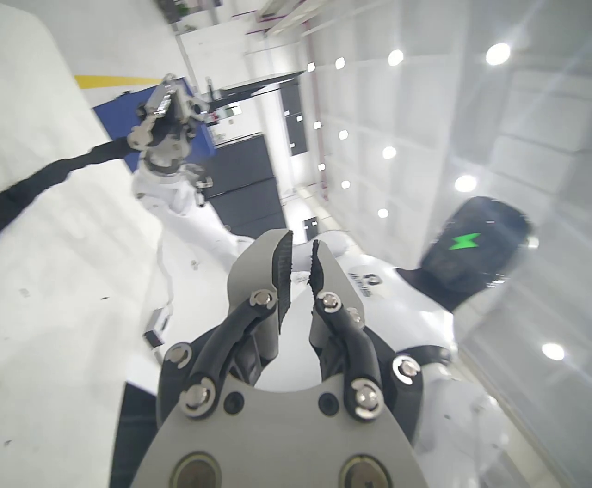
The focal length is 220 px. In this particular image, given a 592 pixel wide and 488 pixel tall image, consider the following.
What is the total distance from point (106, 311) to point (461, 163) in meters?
4.575

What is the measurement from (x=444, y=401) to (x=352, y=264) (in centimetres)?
28.6

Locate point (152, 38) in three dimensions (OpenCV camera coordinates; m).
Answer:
(-2.405, -3.852, 3.749)

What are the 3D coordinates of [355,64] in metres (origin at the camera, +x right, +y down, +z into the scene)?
(1.568, -3.961, 4.569)

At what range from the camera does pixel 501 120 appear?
266.0 centimetres

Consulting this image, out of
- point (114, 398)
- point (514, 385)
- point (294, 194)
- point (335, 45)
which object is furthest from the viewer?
point (294, 194)

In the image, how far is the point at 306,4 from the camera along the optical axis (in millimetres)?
4412

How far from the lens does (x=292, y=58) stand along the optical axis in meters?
5.873

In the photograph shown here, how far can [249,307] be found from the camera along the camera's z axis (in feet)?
0.283

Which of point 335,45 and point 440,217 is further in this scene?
point 335,45

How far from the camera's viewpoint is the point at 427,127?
366.4 cm

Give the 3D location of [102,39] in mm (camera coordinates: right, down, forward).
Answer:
(-1875, -2164, 2046)

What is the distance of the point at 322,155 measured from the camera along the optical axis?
705.0 cm

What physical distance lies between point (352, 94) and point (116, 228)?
6043mm

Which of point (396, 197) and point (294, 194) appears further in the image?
point (294, 194)

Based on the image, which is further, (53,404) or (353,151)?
(353,151)

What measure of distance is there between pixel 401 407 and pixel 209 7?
25.259 feet

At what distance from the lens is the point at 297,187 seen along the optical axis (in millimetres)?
7539

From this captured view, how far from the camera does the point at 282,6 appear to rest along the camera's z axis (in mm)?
5109

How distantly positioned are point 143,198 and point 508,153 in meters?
4.160

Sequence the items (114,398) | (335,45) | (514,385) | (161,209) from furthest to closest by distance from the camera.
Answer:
(335,45)
(514,385)
(161,209)
(114,398)

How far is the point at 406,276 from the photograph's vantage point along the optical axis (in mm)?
501

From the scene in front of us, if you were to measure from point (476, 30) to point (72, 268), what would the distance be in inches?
177.10
